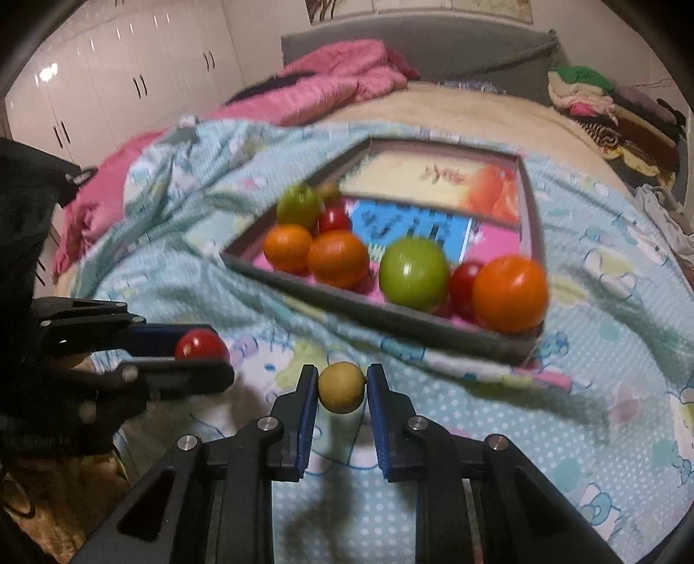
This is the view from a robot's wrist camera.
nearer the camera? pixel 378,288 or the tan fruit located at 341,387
the tan fruit located at 341,387
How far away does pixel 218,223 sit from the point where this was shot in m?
0.293 m
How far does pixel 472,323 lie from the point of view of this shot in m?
0.144 m
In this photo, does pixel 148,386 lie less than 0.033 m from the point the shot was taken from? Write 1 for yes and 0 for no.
0
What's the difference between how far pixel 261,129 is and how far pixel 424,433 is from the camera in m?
0.366 m
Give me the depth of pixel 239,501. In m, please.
0.045 m
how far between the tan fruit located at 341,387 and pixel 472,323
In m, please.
0.089 m
